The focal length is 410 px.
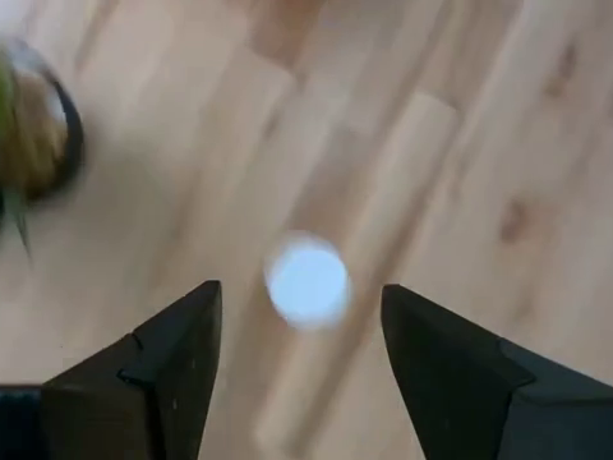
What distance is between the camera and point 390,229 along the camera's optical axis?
11.99 inches

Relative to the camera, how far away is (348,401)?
295 mm

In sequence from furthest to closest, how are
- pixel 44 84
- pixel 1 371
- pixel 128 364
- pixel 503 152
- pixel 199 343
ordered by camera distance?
pixel 503 152
pixel 1 371
pixel 44 84
pixel 199 343
pixel 128 364

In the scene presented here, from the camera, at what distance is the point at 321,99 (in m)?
0.301

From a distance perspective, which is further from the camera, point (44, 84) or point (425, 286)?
point (425, 286)

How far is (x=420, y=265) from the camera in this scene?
1.006 ft

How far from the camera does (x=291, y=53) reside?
0.300 meters

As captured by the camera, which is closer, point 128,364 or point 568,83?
point 128,364

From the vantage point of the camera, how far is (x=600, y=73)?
33.3cm

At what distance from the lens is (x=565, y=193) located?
324 millimetres

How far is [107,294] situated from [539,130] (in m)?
0.336

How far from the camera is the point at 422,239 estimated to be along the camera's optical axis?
307 mm

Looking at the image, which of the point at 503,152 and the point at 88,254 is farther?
the point at 503,152

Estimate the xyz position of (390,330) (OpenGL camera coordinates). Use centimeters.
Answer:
(2.0, -2.4, -10.3)

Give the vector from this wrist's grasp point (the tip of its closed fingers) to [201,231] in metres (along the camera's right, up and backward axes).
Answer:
(-0.074, 0.019, -0.176)

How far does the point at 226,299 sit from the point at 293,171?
0.102m

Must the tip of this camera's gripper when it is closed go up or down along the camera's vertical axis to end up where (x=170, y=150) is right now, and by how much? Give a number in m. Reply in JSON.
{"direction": "up", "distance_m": 0.076}

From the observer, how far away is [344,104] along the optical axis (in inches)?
11.95

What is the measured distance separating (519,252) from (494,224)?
0.090 feet

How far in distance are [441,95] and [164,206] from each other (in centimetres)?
21.7

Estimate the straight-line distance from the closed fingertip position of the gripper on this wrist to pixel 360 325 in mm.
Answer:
198

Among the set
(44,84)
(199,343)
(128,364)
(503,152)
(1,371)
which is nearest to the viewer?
(128,364)

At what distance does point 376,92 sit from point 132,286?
223mm

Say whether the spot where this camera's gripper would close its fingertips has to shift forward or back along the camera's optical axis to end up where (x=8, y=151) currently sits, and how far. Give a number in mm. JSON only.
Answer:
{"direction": "forward", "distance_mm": 83}

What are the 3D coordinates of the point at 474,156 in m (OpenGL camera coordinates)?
(0.122, 0.054, -0.316)

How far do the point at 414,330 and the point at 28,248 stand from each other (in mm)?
274

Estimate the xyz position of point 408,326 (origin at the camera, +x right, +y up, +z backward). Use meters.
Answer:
(0.022, -0.021, -0.092)
